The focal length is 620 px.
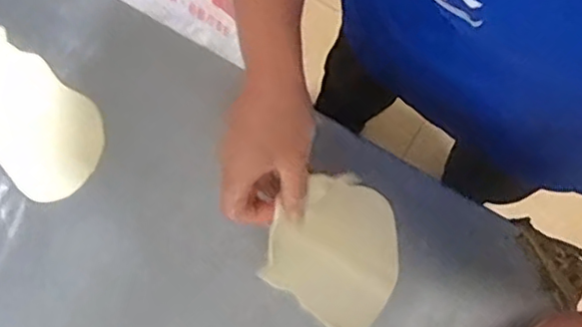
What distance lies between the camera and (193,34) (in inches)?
45.39

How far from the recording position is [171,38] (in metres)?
0.616

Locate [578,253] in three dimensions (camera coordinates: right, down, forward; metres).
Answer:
(0.258, 0.081, 0.554)

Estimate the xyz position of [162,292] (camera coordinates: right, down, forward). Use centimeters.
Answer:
(-11.4, 11.5, 56.1)

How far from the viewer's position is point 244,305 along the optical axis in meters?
0.558

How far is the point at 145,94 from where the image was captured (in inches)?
24.13

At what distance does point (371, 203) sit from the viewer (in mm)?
562

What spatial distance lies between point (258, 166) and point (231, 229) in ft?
0.466

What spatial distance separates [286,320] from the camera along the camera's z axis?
1.811 ft

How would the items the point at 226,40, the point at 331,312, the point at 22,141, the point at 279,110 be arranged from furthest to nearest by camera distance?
the point at 226,40, the point at 22,141, the point at 331,312, the point at 279,110

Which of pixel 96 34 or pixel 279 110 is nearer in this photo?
pixel 279 110

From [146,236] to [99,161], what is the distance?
0.299ft

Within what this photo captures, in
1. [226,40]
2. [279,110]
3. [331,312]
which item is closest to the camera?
[279,110]

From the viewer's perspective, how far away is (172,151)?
0.593 m

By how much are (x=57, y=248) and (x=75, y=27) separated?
0.229 meters

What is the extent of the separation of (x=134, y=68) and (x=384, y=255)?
303 millimetres

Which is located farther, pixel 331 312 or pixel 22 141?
pixel 22 141

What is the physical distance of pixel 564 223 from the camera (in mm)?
1290

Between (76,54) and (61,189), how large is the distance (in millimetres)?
142

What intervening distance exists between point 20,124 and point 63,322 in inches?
7.75

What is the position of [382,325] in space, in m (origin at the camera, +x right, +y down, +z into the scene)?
(0.081, 0.143, 0.550)

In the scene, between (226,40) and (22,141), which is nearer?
(22,141)

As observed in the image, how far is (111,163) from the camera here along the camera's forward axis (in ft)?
1.970
